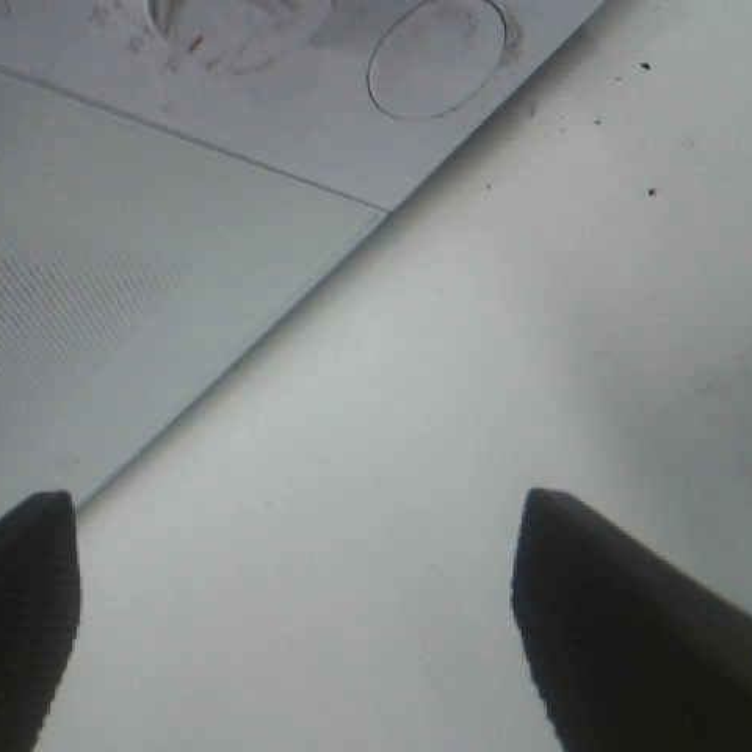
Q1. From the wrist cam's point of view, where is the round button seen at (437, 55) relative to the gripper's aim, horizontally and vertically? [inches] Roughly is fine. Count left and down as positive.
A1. [-1, -3]

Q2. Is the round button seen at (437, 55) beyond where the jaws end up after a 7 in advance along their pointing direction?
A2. no

